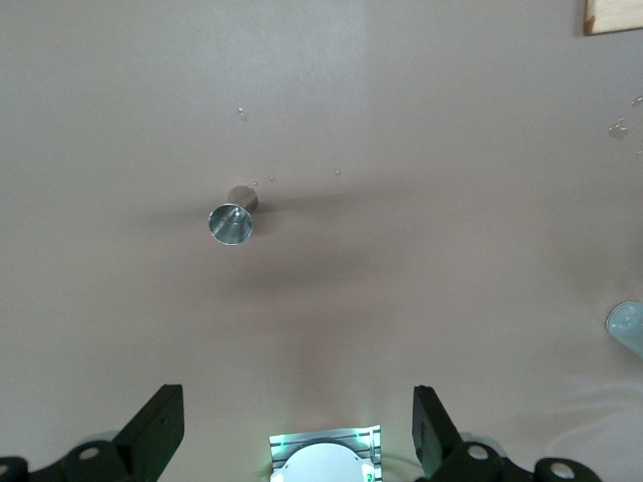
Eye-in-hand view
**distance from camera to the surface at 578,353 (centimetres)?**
66.5

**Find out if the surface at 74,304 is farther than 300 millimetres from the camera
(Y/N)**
Y

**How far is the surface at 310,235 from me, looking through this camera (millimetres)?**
561

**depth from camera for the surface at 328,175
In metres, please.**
0.534

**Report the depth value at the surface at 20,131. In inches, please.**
19.2

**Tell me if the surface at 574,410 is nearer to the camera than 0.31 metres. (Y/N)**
N

